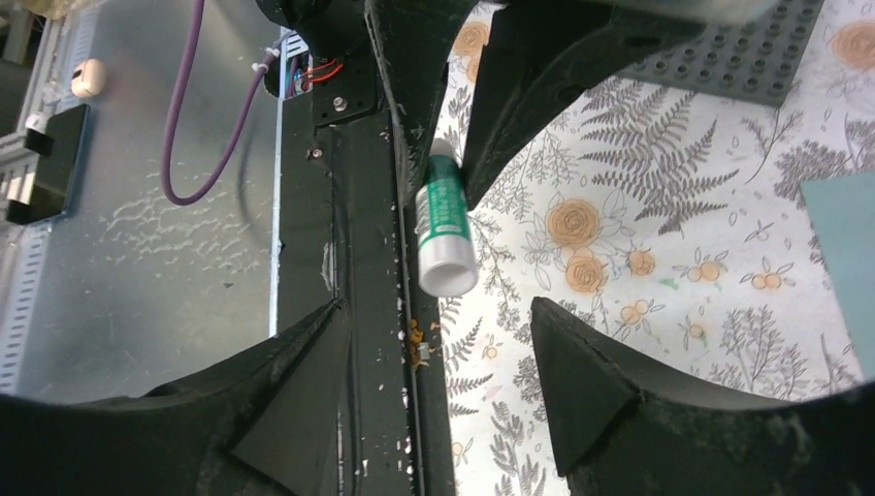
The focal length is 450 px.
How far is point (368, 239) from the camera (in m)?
0.397
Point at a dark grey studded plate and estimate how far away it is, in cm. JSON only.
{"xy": [739, 62], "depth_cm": 32.7}
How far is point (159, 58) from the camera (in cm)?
58.5
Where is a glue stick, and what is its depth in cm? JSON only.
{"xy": [448, 262], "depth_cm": 14.5}
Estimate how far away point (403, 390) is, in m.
0.348
